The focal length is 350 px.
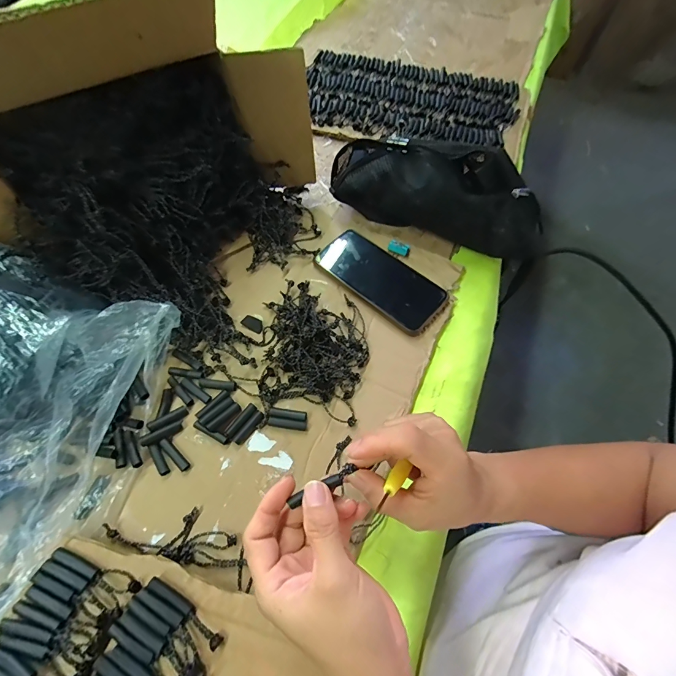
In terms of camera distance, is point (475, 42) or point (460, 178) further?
point (475, 42)

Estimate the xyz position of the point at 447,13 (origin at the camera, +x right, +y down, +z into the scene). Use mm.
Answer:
(254, -755, 821)

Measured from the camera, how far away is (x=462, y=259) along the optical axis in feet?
1.55

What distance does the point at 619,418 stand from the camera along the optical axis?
3.880 ft

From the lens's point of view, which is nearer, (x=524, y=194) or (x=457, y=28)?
(x=524, y=194)

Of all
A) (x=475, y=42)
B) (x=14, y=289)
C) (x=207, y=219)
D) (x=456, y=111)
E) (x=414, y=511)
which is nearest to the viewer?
(x=414, y=511)

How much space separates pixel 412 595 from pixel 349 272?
33.3cm

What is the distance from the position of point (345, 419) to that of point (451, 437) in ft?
0.46

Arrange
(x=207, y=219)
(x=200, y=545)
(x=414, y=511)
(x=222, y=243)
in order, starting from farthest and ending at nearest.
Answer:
1. (x=222, y=243)
2. (x=207, y=219)
3. (x=200, y=545)
4. (x=414, y=511)

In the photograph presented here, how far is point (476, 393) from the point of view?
0.40m

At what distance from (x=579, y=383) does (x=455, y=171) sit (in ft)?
3.76

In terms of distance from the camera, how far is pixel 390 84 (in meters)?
0.65

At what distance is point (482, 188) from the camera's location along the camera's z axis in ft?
1.38

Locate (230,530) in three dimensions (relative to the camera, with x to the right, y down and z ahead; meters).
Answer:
(-0.093, 0.167, 0.306)

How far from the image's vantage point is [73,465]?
33.3cm

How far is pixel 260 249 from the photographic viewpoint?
0.45 metres

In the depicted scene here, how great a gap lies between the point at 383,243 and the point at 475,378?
0.21 meters

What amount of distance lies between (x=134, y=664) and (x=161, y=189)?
0.41 meters

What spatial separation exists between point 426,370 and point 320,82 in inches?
22.97

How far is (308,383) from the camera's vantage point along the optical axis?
36.3 cm

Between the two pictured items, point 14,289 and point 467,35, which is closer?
point 14,289

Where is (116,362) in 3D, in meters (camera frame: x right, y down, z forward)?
(-0.206, 0.023, 0.329)

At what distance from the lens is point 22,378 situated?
305mm
